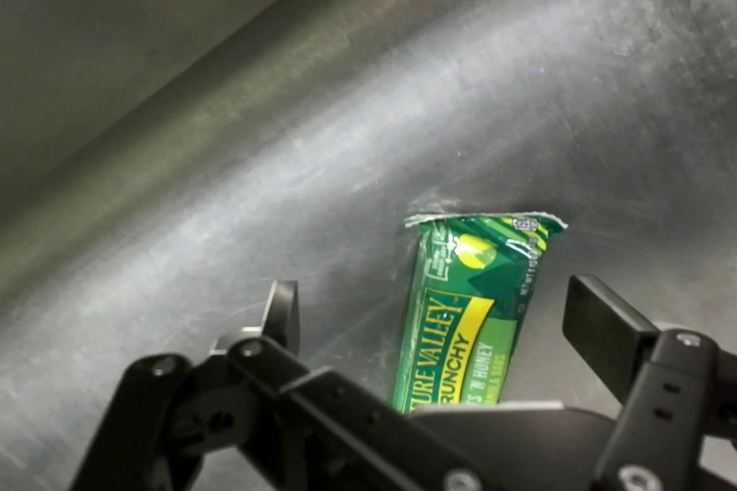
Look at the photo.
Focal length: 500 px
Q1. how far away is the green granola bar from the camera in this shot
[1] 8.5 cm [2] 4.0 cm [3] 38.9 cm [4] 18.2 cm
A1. [4]

